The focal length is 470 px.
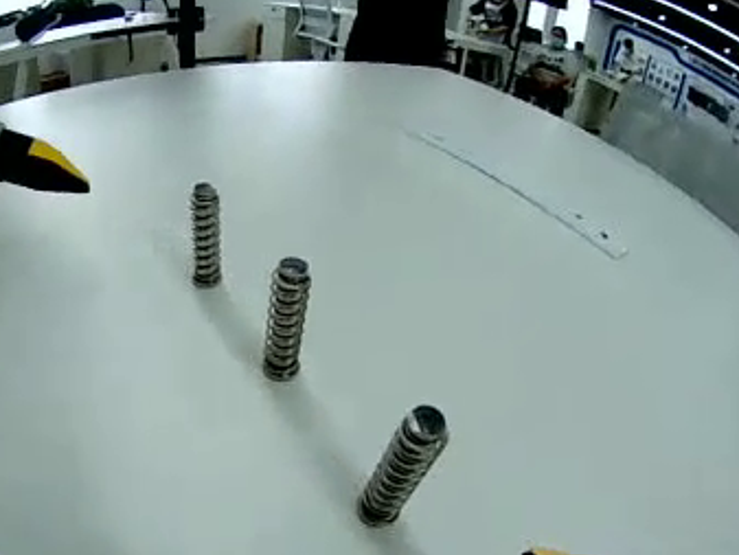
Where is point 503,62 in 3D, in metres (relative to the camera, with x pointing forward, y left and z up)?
(3.639, -1.243, 1.872)

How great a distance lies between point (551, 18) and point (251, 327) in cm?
632.7

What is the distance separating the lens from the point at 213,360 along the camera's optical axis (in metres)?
0.20

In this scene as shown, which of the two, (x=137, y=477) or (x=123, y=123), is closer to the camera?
(x=137, y=477)

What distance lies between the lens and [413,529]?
0.16 metres

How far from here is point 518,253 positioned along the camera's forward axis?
0.36 m

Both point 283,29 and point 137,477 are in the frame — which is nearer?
point 137,477

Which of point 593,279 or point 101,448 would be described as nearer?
point 101,448

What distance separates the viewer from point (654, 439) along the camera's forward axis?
22.4cm

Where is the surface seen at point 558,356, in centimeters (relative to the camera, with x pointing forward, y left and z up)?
(26.3, -11.6, -4.3)

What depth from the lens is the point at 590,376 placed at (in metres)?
0.26

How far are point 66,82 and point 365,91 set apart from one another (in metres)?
3.65

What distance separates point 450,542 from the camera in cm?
15.5

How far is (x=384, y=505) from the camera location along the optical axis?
15.0cm

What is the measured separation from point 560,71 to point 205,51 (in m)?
3.35

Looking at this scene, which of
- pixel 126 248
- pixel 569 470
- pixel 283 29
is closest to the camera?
pixel 569 470

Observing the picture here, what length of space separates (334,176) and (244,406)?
26.2 centimetres

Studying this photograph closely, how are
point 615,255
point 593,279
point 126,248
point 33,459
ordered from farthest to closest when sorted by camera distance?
point 615,255 > point 593,279 > point 126,248 > point 33,459

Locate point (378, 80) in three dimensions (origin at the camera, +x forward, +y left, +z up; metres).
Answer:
(0.847, -0.033, 0.383)

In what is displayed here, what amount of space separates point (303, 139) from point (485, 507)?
15.89 inches

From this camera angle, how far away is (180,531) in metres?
0.13

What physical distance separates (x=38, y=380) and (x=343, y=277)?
7.08 inches

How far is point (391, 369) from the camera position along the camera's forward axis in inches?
8.82
